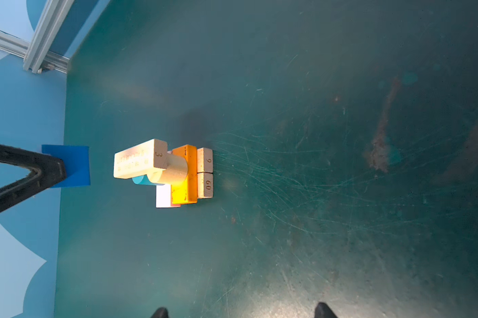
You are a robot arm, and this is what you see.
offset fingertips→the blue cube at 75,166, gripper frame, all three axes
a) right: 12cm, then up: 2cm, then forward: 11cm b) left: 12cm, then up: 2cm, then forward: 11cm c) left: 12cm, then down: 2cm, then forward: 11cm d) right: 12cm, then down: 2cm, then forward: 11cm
b
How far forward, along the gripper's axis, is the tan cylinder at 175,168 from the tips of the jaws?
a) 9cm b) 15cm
b
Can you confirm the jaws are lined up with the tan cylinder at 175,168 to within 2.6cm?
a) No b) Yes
a
